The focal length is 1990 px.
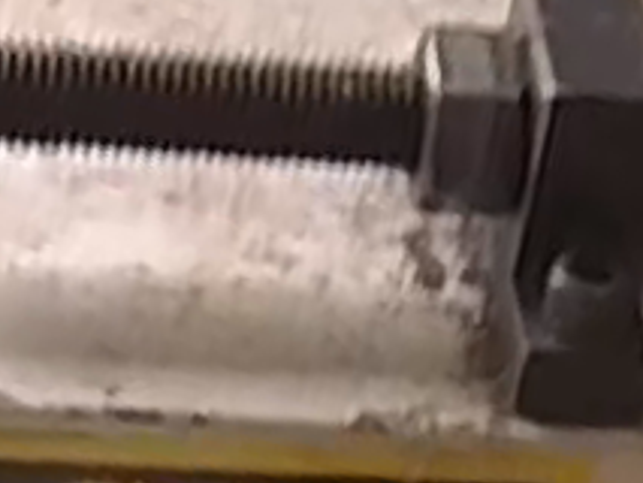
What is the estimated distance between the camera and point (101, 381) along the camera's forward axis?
380mm

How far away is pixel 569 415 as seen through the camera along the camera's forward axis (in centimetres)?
38.1

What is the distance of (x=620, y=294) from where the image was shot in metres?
0.375

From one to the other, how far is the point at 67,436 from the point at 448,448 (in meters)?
0.072

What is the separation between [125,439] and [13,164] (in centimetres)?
8.5

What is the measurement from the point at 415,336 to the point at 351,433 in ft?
0.096

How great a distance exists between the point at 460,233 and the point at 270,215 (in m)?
0.041

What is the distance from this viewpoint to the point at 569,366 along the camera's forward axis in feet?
1.237

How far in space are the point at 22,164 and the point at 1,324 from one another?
0.179 ft

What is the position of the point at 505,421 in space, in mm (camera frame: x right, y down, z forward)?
(35, 34, 380)

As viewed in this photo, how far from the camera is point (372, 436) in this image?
37.9cm

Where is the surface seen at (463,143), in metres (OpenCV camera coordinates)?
(0.027, -0.019, 0.379)

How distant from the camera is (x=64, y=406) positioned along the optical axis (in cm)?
37.4

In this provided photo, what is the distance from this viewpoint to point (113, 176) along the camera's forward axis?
431 mm

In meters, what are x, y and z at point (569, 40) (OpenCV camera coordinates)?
(0.047, -0.038, 0.375)

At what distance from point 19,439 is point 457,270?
0.100 meters

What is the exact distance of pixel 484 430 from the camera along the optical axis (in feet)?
1.246

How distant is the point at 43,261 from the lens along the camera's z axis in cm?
40.6
